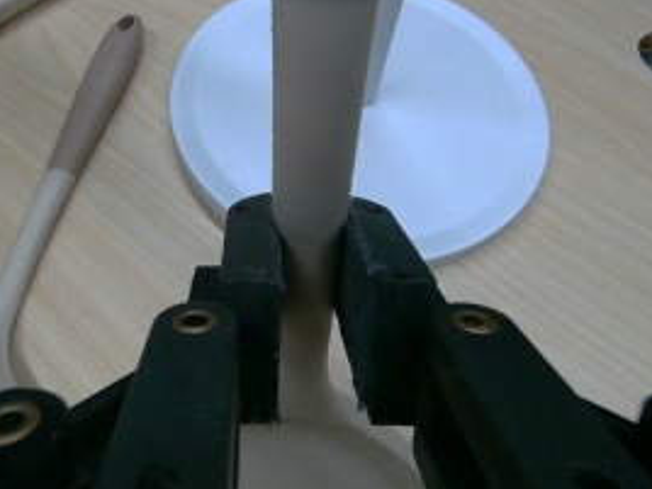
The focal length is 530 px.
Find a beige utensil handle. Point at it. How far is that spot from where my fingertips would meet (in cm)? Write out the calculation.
Where the fingertips would meet: pixel (301, 237), depth: about 11.2 cm
Beige utensil handle: pixel (115, 59), depth: about 30.0 cm
Ahead = object depth - fingertip depth = 30.0 - 11.2 = 18.8 cm
Right of the fingertips: about -9.1 cm
Down from the fingertips: about -9.0 cm
Total distance = sqrt(ahead^2 + right^2 + down^2) = sqrt(18.8^2 + (-9.1)^2 + (-9.0)^2) = 22.7 cm
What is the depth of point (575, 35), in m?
0.344
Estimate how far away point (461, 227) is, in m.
0.253
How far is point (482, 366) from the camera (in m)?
0.062
